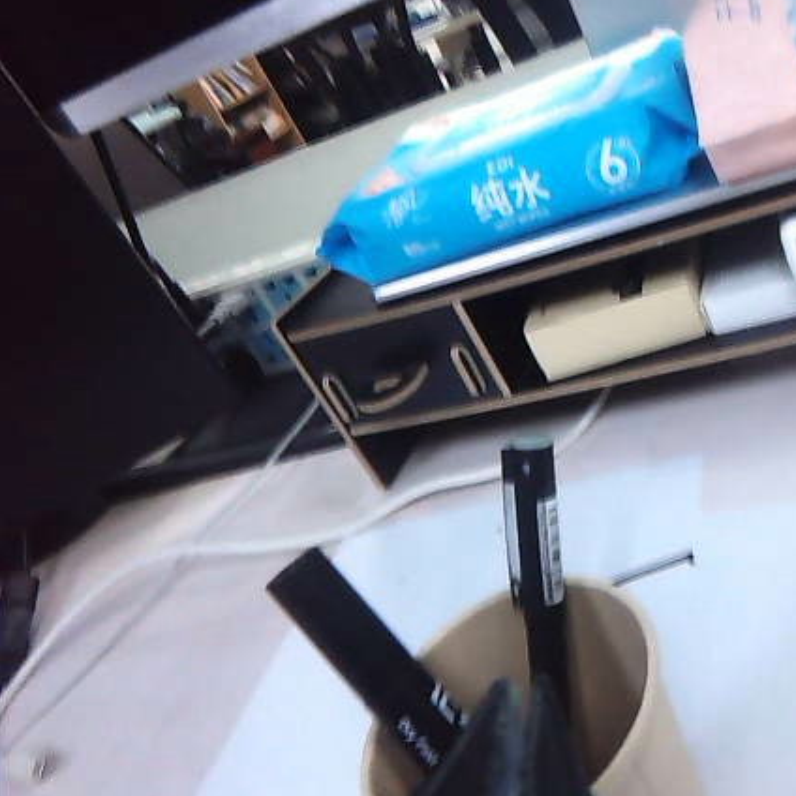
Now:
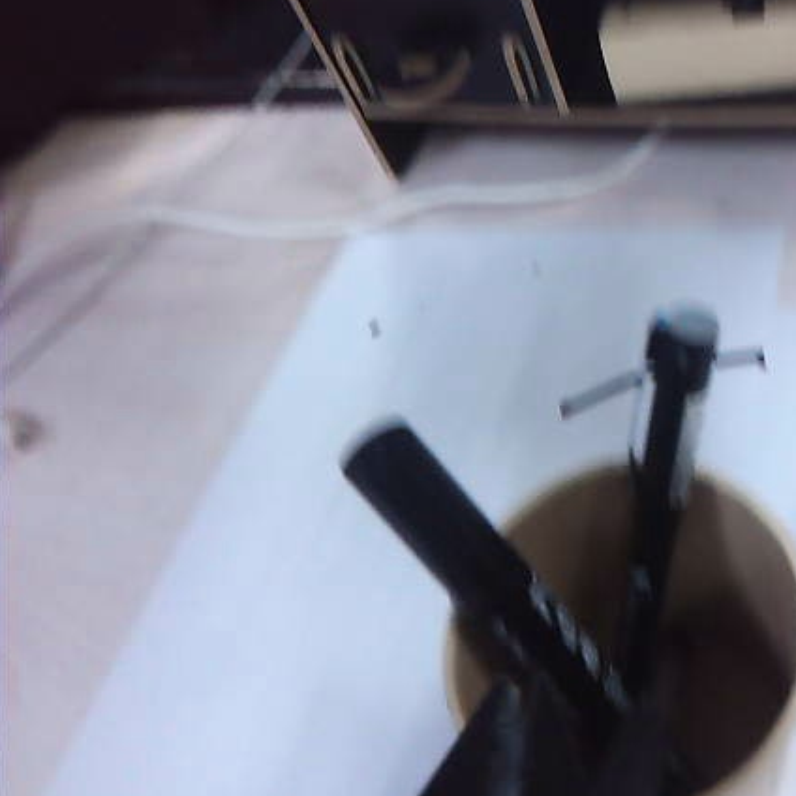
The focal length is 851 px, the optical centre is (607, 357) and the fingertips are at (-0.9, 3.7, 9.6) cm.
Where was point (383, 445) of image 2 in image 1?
[301, 563]
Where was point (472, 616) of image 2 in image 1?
[384, 725]
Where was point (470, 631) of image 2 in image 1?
[385, 742]
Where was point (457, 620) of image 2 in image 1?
[375, 733]
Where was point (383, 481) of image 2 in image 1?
[302, 596]
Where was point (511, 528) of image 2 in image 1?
[422, 655]
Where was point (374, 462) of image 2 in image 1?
[293, 581]
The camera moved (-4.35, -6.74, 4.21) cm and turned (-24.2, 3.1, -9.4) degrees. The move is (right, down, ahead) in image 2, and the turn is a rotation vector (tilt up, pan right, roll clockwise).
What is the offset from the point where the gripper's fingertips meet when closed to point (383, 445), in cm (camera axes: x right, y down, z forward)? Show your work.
Same point in image 1: (301, 563)
Lens distortion: small
With the camera's turn undone = (301, 563) rotated by (24.2, -3.1, 9.4) degrees = (247, 142)
Shift in y = 142 - 445 = -303 px
Pixels from centre = 142 - 357 = -215 px
Depth = (focal length × move down - pixels from centre × move ahead) / shift = (851 × (-6.74) - (-215) × 4.21) / (-303) = (-5735.74 - (-905.15)) / (-303) = -4830.59 / (-303) = 15.9 cm
Right of the camera = (x - centre x) × depth / focal length = (383 - 607) × 15.9 / 851 = -4.2 cm
Down from the camera = (y - centre y) × depth / focal length = (445 - 357) × 15.9 / 851 = 1.6 cm
Offset = (right, down, depth) - fingertips = (-4.2, 1.6, 15.9) - (-0.9, 3.7, 9.6) = (-3.3, -2.1, 6.3) cm
Would the fingertips close on that exact spot? no
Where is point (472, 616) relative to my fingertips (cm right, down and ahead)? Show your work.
Same point in image 1: (384, 725)
Lens distortion: small
With the camera's turn undone = (384, 725) rotated by (24.2, -3.1, 9.4) degrees = (327, 307)
Shift in y = 307 - 616 = -309 px
Pixels from centre = 307 - 357 = -50 px
Depth = (focal length × move down - pixels from centre × move ahead) / shift = (851 × (-6.74) - (-50) × 4.21) / (-309) = (-5735.74 - (-210.5)) / (-309) = -5525.24 / (-309) = 17.9 cm
Right of the camera = (x - centre x) × depth / focal length = (472 - 607) × 17.9 / 851 = -2.8 cm
Down from the camera = (y - centre y) × depth / focal length = (616 - 357) × 17.9 / 851 = 5.4 cm
Offset = (right, down, depth) - fingertips = (-2.8, 5.4, 17.9) - (-0.9, 3.7, 9.6) = (-1.9, 1.7, 8.3) cm
Would the fingertips close on that exact spot? no
